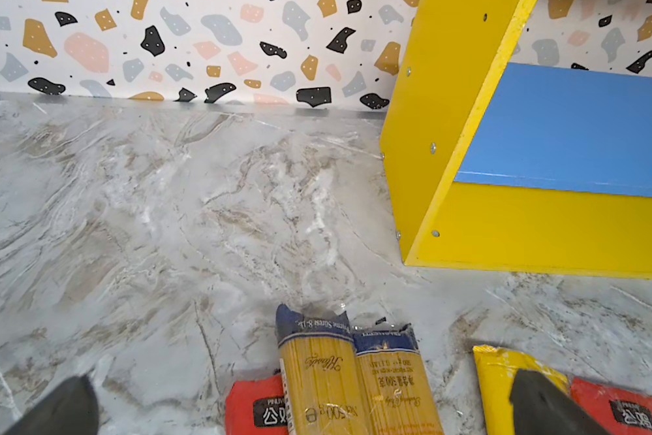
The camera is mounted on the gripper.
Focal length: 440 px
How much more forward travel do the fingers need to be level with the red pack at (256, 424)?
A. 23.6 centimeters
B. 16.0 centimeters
B

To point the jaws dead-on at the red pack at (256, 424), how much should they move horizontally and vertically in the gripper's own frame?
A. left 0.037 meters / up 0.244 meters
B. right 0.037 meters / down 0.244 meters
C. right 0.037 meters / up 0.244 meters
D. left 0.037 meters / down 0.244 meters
D

